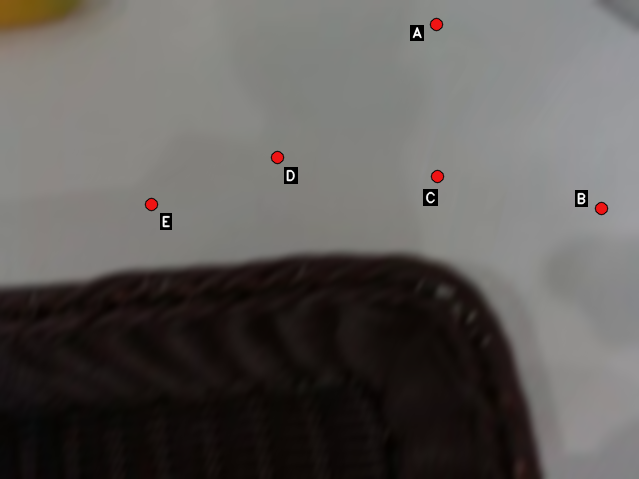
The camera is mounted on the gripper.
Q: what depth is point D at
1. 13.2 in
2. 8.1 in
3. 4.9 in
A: 1. 13.2 in
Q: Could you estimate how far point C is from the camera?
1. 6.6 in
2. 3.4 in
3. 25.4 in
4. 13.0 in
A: 4. 13.0 in
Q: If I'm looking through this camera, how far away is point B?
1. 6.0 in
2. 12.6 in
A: 2. 12.6 in
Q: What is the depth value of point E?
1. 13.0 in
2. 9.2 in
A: 1. 13.0 in
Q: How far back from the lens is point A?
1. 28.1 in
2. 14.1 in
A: 2. 14.1 in
